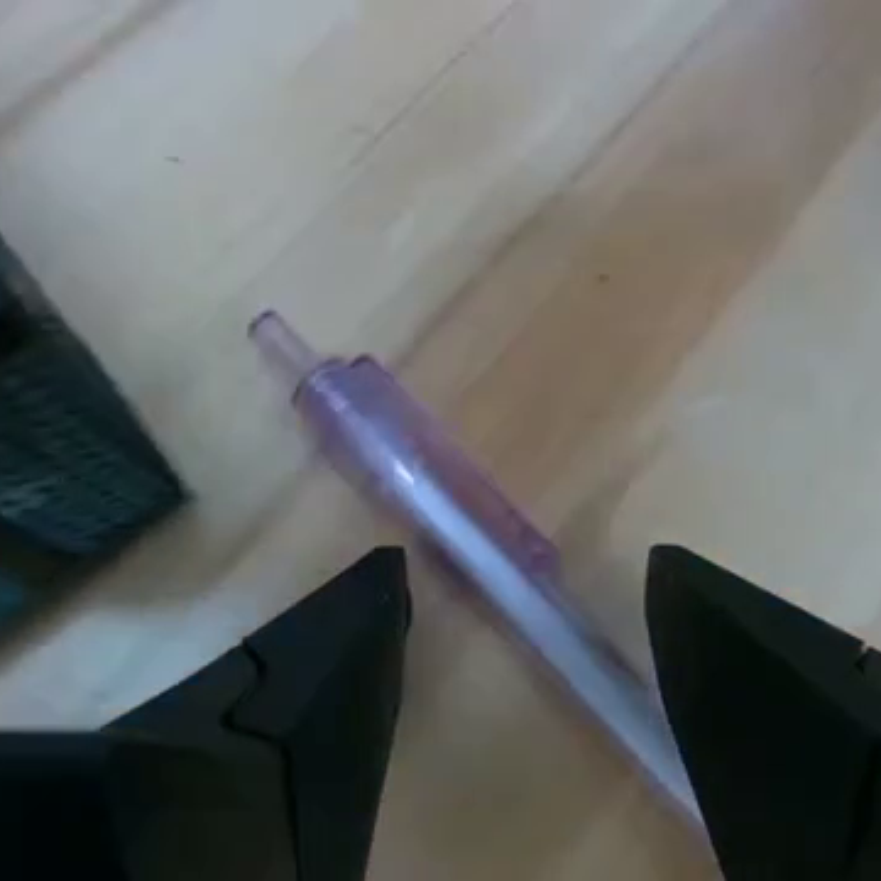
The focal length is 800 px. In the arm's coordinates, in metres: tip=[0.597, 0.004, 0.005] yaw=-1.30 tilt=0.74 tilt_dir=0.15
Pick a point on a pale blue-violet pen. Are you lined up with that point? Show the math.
Pale blue-violet pen: at (434, 498)
Where the gripper would land if lowered vertically: (532, 587)
Gap right in the picture ≈ -0.015 m
Gap up in the picture ≈ 0.010 m
Picture right, in the arm's axes = (cos(yaw), sin(yaw)) = (cos(-1.30), sin(-1.30)) = (0.267, -0.964)
Picture up, in the arm's axes = (-sin(yaw), cos(yaw)) = (0.964, 0.267)
Move = gap right * picture right + gap up * picture up = -0.015 * (0.267, -0.964) + 0.010 * (0.964, 0.267) = (0.006, 0.017) m
Target = tip + move = (0.597, 0.004) + (0.006, 0.017) = (0.603, 0.021) m
Length of the move = sqrt(0.006^2 + 0.017^2) = 0.018 m
Lined up (within 0.02 m)? 0.018 < 0.02, so yes
